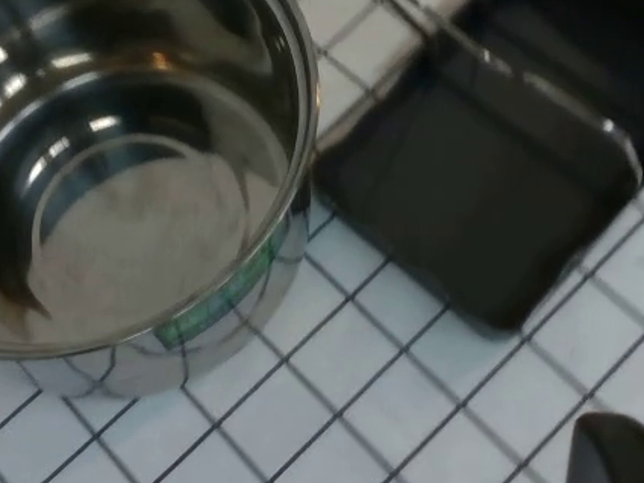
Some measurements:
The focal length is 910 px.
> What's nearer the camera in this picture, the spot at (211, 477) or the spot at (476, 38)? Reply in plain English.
The closer one is the spot at (211, 477).
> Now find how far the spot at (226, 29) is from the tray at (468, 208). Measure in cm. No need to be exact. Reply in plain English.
About 17 centimeters.
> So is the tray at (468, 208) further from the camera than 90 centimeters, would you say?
no
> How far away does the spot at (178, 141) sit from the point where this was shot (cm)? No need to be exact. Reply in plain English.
55 centimeters, roughly.
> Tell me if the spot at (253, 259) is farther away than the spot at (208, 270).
no
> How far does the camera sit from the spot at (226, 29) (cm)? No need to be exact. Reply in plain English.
Roughly 50 centimeters.
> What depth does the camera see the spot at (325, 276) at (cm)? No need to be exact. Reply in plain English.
Depth: 51 centimeters.
